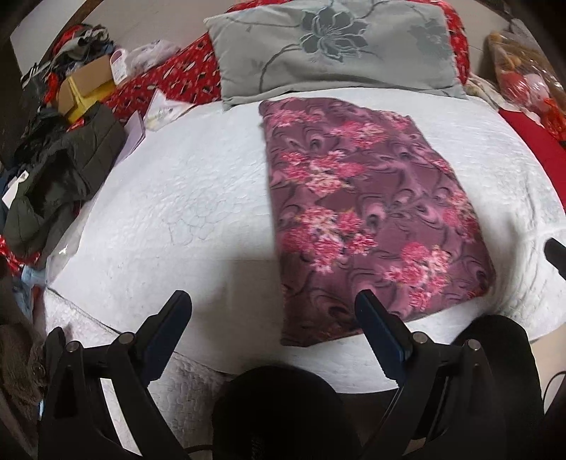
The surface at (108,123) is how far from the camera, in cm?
42.2
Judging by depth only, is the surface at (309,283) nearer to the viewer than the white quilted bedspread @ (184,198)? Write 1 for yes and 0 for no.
1
